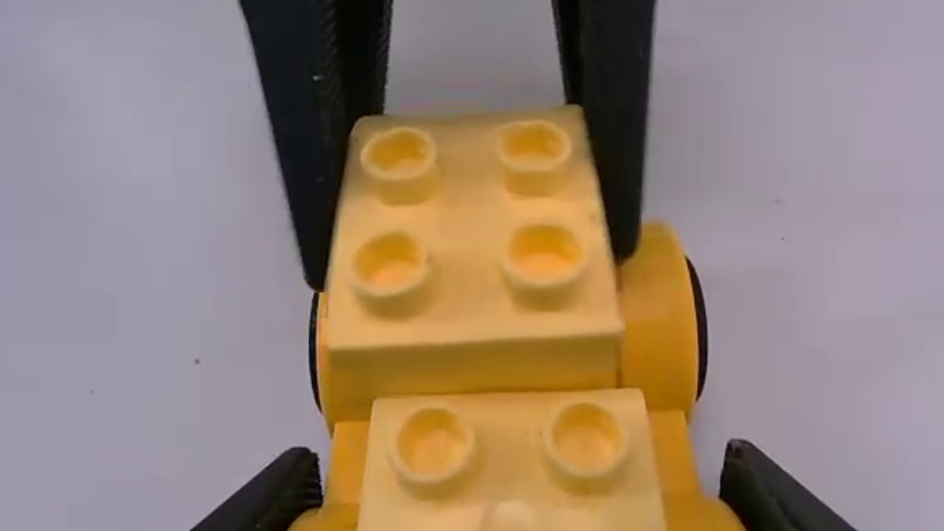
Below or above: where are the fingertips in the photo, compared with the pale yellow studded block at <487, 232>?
Below.

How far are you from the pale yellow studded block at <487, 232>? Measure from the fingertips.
3.9 cm.

